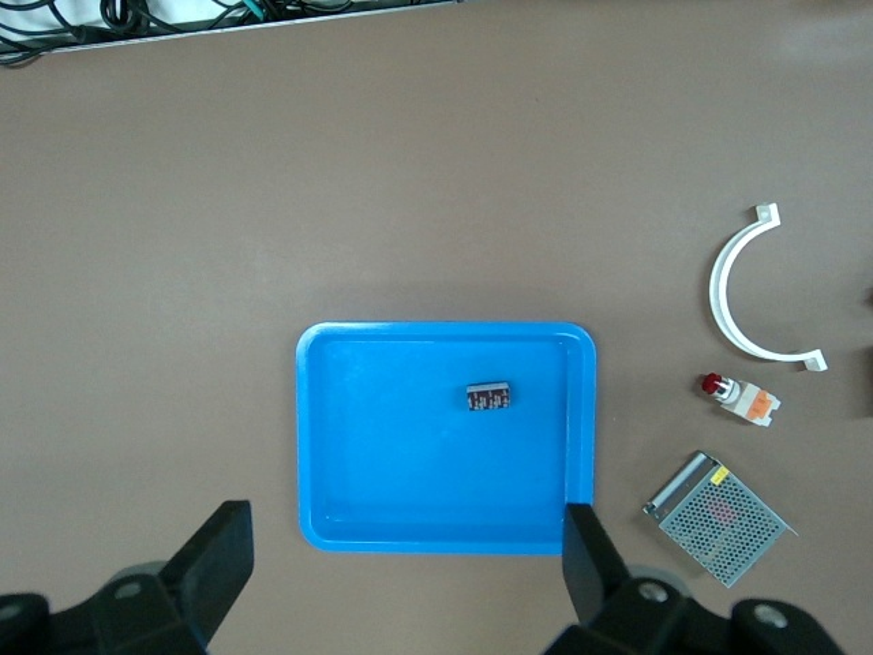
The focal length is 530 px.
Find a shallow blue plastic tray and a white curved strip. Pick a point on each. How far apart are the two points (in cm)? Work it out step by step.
Shallow blue plastic tray: pixel (407, 471), depth ≈ 62.5 cm
White curved strip: pixel (768, 212), depth ≈ 58.1 cm
Offset in the image plane ≈ 50.1 cm
Depth offset = 62.5 − 58.1 = 4.4 cm
Straight-line distance = √(offset in the image plane² + depth offset²) = √(50.1² + 4.4²) = 50.3 cm
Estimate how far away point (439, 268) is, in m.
0.613
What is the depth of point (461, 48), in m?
0.598
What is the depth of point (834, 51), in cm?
59.1
